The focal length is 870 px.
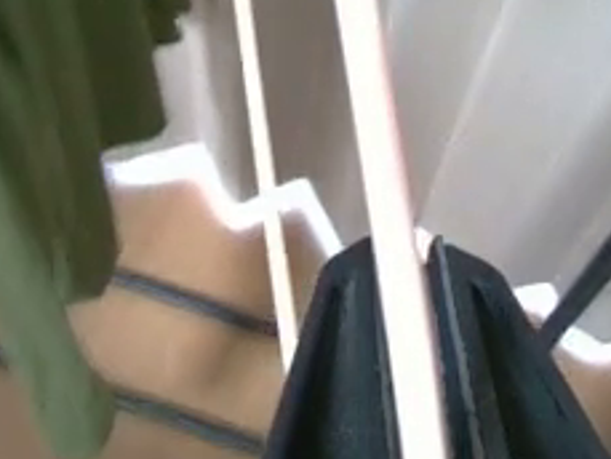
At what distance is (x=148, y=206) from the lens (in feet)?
3.98

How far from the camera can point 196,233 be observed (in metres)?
1.20

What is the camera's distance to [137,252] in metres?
1.20

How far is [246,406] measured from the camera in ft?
3.62

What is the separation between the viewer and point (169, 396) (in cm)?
109.9

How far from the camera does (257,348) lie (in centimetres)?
114.3

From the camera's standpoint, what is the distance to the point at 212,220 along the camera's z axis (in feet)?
3.98

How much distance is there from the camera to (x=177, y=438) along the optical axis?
1.08 m
